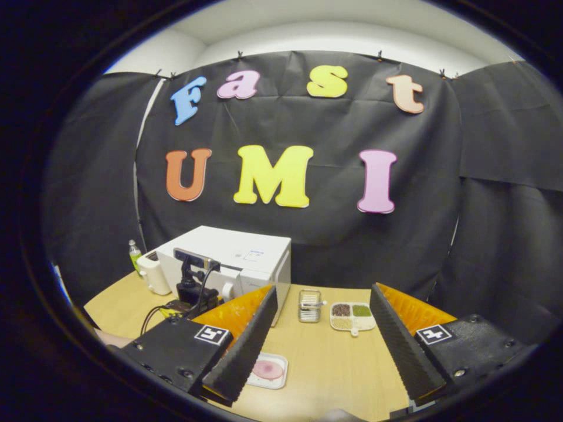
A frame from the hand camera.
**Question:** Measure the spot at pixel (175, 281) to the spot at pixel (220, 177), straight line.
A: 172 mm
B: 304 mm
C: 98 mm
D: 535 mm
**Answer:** D

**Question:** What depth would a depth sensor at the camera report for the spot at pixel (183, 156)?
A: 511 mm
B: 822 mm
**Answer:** B

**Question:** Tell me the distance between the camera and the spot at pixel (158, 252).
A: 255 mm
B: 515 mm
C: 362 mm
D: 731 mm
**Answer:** B

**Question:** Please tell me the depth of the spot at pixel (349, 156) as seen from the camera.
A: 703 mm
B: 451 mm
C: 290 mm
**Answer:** A

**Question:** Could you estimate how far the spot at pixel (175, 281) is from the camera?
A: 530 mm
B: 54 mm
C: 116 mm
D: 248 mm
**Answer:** A

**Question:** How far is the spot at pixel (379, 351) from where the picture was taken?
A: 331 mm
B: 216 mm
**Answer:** A

